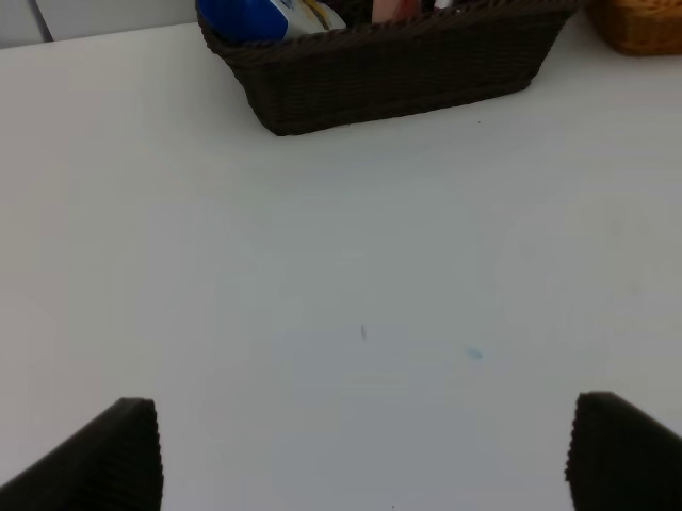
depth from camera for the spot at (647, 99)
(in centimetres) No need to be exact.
55 centimetres
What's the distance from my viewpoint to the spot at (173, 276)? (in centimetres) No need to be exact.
45 centimetres
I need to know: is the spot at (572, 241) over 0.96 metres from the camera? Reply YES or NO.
NO
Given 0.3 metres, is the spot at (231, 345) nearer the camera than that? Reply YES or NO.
NO
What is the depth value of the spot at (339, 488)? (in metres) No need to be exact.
0.37 metres
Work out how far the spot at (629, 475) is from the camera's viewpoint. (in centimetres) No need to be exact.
10 centimetres
